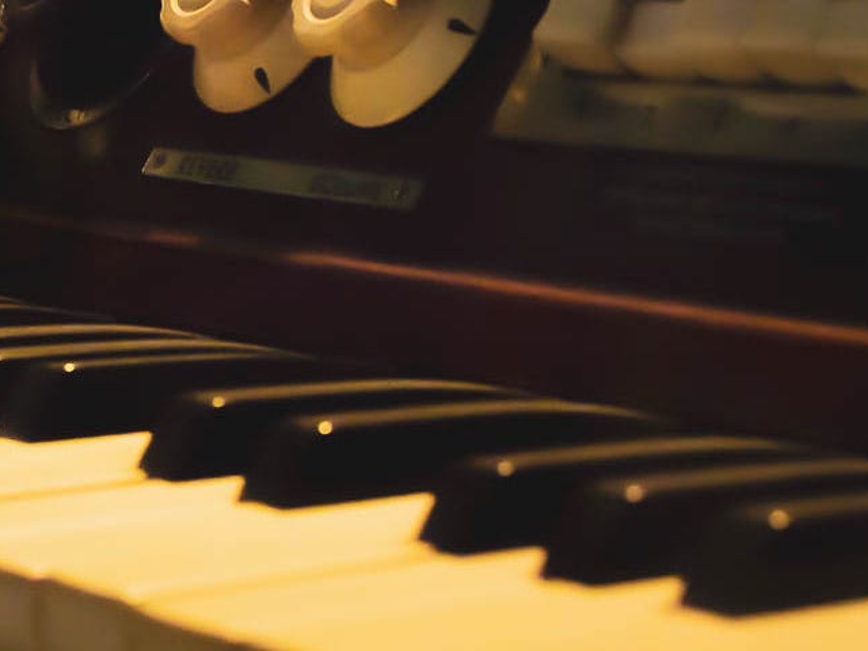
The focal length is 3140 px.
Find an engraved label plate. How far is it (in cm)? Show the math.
Position in the image: (285, 178)
Endpoints: (145, 162), (418, 194)
Apparent span = sqrt((418 - 145)^2 + (194 - 162)^2) = 275 px
Actual span: about 5.3 cm
Depth = focal length * actual span / apparent span = 3140 * 5.3 / 275 = 60.5 cm
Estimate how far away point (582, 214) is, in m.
0.554
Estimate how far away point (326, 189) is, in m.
0.603
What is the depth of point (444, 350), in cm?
56.9
